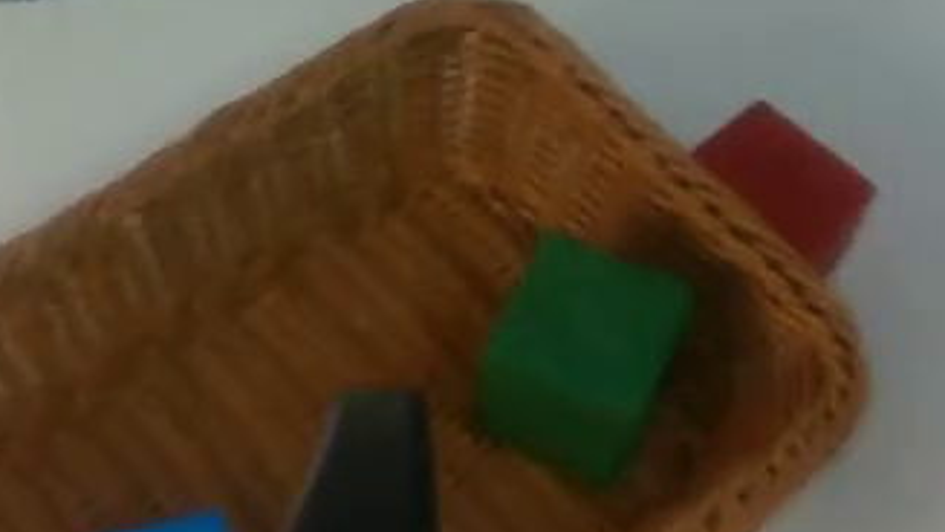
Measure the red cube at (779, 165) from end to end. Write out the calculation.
Actual span ~ 5.1 cm
Opposite edges: (733, 123), (854, 235)
Apparent span = sqrt((854 - 733)**2 + (235 - 123)**2) = 165 px
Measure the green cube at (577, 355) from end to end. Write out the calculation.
Actual span ~ 6.4 cm
Opposite edges: (538, 457), (614, 261)
Apparent span = sqrt((614 - 538)**2 + (457 - 261)**2) = 210 px
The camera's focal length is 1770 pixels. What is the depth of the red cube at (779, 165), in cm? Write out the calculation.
Distance from the camera = focal length * actual span / apparent span = 1770 * 5.1 / 165 = 54.7 cm
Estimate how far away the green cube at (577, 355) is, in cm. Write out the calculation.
Distance from the camera = focal length * actual span / apparent span = 1770 * 6.4 / 210 = 53.9 cm
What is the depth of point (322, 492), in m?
0.098
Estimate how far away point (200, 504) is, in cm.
53.4
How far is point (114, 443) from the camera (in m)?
0.546
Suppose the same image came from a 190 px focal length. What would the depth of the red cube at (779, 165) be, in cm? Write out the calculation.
Distance from the camera = focal length * actual span / apparent span = 190 * 5.1 / 165 = 5.9 cm
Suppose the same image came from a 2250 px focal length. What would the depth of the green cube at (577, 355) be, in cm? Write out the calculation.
Distance from the camera = focal length * actual span / apparent span = 2250 * 6.4 / 210 = 68.6 cm
